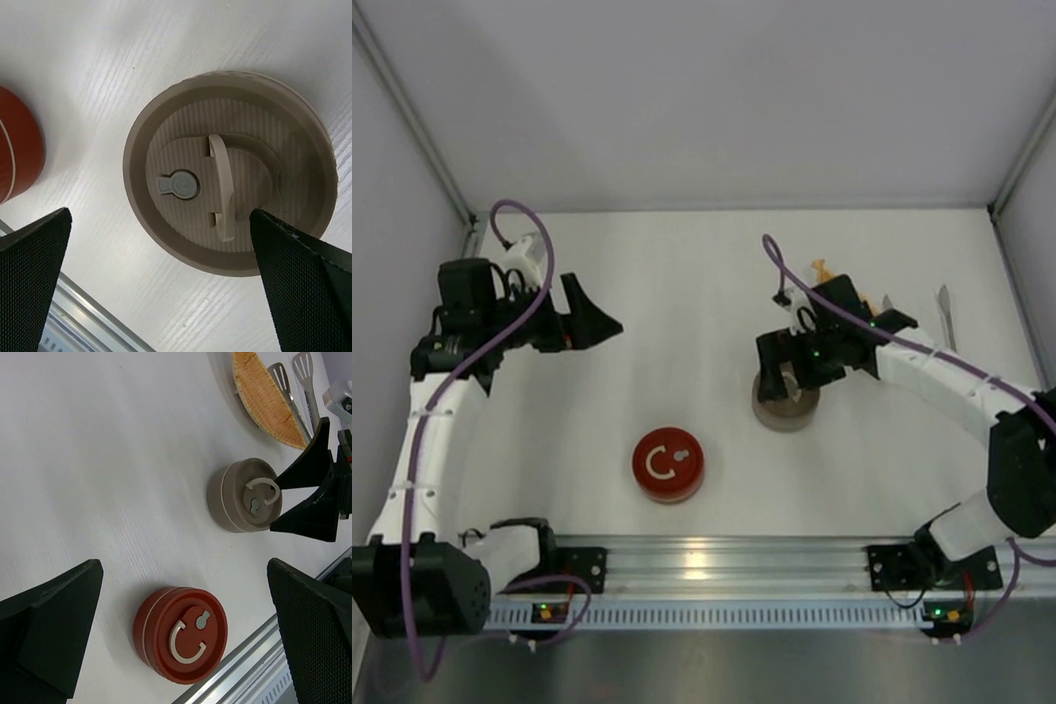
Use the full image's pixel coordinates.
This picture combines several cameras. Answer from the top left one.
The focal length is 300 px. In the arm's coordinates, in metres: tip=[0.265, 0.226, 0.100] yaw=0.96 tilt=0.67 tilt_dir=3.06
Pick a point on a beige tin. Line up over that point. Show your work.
Beige tin: at (231, 170)
Where the gripper would land: (175, 195)
Offset right in the image ≈ 0.032 m
Offset up in the image ≈ 0.022 m
Image right, in the arm's axes = (cos(yaw), sin(yaw)) = (cos(0.96), sin(0.96)) = (0.574, 0.819)
Image up, in the arm's axes = (-sin(yaw), cos(yaw)) = (-0.819, 0.574)
Move = offset right · image right + offset up · image up = 0.032 · (0.574, 0.819) + 0.022 · (-0.819, 0.574) = (0.000, 0.039) m
Target = tip + move = (0.265, 0.226) + (0.000, 0.039) = (0.265, 0.265) m
Length of the move = √(0.000² + 0.039²) = 0.039 m
Already lined up (within 0.02 m)? 0.039 ≥ 0.02, so no
